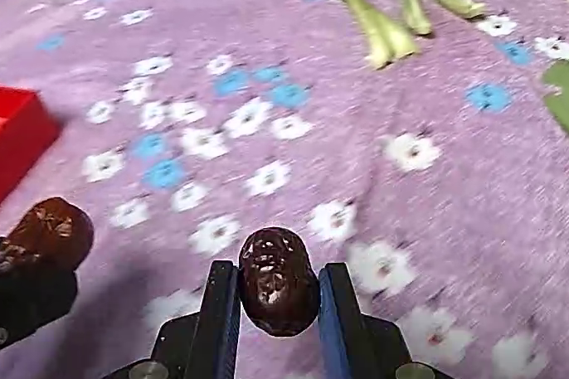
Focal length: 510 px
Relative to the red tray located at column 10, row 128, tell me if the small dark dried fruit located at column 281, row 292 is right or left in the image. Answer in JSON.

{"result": "right"}

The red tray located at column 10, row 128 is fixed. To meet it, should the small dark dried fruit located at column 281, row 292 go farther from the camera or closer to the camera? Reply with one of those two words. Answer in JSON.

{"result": "farther"}

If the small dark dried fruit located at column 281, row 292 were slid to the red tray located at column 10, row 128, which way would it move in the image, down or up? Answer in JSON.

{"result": "up"}

